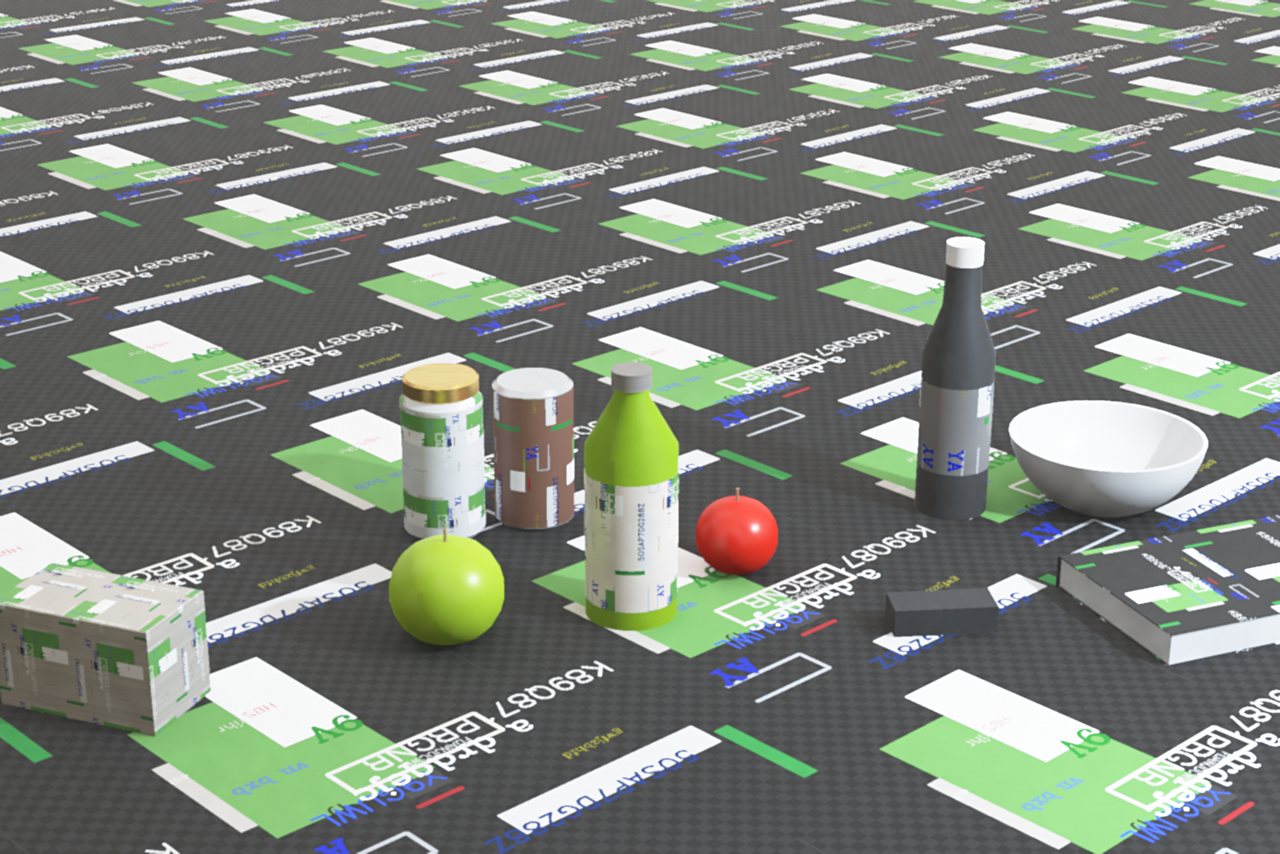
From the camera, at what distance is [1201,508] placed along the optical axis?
1.844 m

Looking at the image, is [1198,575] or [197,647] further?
[1198,575]

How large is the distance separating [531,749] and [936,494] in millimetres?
502

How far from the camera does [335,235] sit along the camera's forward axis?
260.0cm

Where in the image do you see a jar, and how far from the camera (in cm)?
[442,451], 173.5 cm

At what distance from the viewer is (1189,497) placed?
1.866m

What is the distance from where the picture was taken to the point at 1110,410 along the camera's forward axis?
1.909 m

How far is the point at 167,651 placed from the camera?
1474 mm

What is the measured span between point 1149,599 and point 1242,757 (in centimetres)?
19.0

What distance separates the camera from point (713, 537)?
1.690 m

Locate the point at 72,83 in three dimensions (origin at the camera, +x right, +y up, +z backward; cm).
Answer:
(-87.5, 53.0, -337.5)

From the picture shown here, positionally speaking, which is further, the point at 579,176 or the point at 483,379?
the point at 579,176

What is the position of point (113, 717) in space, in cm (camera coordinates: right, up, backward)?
(-35.7, -19.7, -148.2)

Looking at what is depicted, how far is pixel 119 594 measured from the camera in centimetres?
150.0

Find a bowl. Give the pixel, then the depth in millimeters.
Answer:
[1108,449], 1906 millimeters

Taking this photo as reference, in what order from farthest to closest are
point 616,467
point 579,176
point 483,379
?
point 579,176, point 483,379, point 616,467

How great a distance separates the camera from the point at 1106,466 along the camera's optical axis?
6.233 ft

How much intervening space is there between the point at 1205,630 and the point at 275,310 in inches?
44.51

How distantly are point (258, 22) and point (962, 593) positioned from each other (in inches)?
99.47
